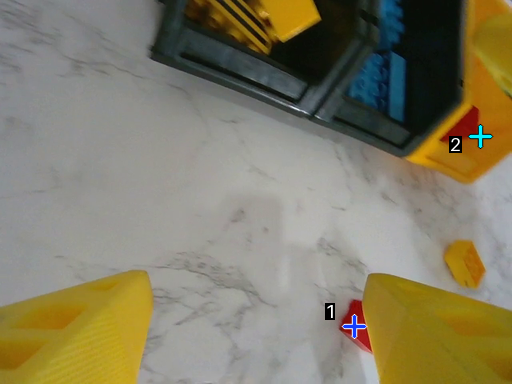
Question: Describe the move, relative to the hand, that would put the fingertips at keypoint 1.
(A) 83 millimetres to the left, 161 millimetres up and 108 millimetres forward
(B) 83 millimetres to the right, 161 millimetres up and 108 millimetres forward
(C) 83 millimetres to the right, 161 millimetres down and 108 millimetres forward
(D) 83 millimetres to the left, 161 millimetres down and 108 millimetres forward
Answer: (C) 83 millimetres to the right, 161 millimetres down and 108 millimetres forward

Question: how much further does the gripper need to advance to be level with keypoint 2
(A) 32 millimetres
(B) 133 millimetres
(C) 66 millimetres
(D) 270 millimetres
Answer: (D) 270 millimetres

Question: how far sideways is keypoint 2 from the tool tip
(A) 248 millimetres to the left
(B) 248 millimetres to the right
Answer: (B) 248 millimetres to the right

